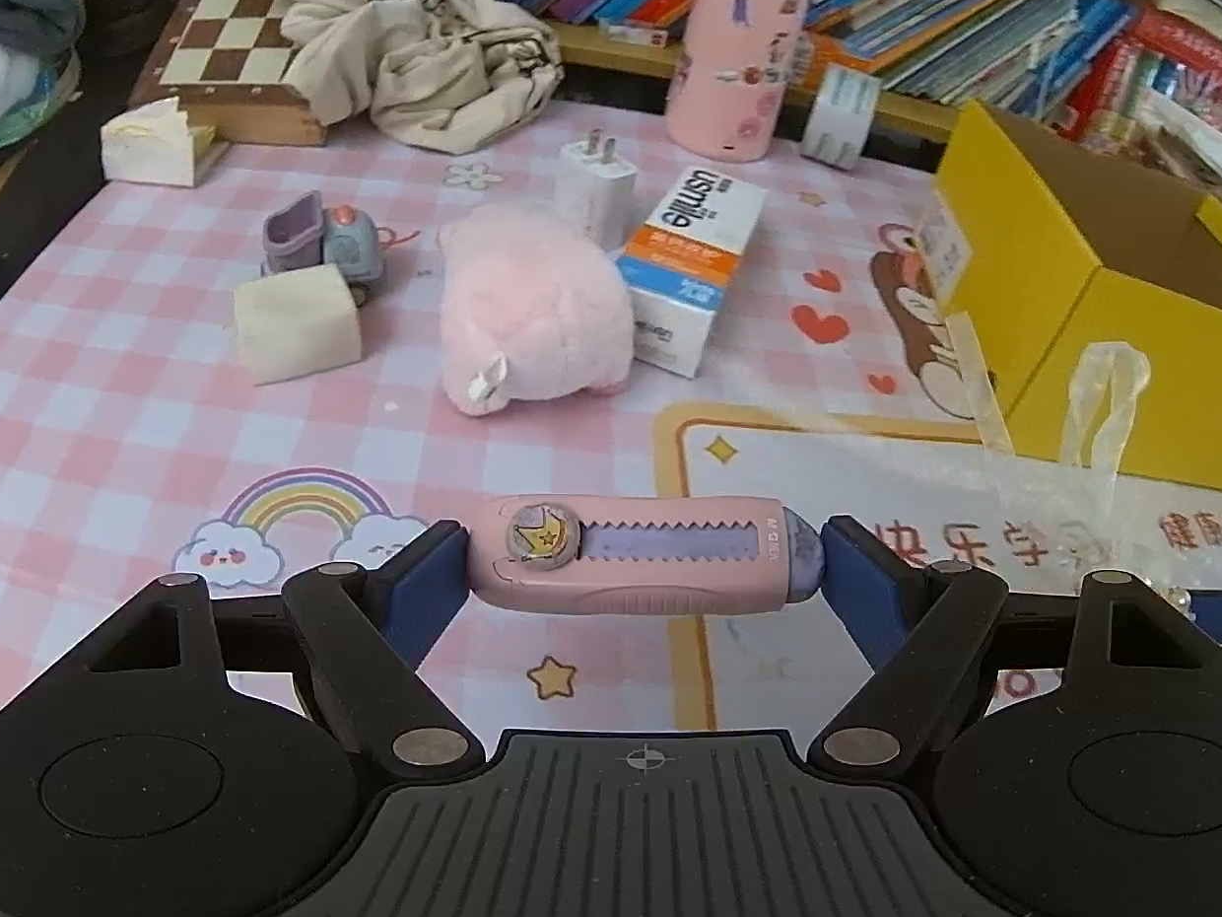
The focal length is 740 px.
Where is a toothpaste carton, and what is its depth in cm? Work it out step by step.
Position in the image: (697, 258)
Opposite edges: (626, 244), (728, 286)
Size in pixels = √((728 - 626)² + (286 - 244)²) = 110 px
Actual size ≈ 5.4 cm
Depth = focal length × actual size / size in pixels = 740 × 5.4 / 110 = 36.3 cm
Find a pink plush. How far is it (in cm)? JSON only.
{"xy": [528, 309], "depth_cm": 27.1}
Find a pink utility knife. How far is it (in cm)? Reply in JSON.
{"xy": [636, 552], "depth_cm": 14.1}
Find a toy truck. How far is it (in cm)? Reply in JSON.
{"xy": [331, 245], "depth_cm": 32.4}
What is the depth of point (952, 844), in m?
0.046
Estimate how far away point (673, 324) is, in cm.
33.8
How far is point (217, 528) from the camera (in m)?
0.238
